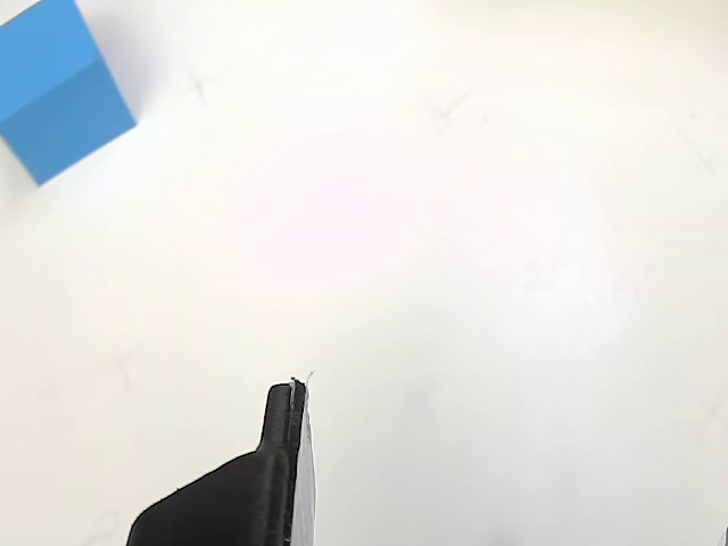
Question: What's the range from the camera to pixel x=622, y=521? Tell me briefly.
Answer: Estimated at 238 millimeters.

Question: Need the closer of pixel x=435, y=345 and pixel x=567, y=44 to the camera. Tell me briefly.
Answer: Pixel x=435, y=345.

Question: What's the range from the camera to pixel x=476, y=328? Tell me briefly.
Answer: It's roughly 262 millimeters from the lens.

Question: At what distance from the camera does pixel x=643, y=236 appear? Tell me briefly.
Answer: Around 271 millimeters.

Question: How far are pixel x=476, y=328 and pixel x=300, y=199 from each other? Tell me briefly.
Answer: The distance is about 77 millimeters.

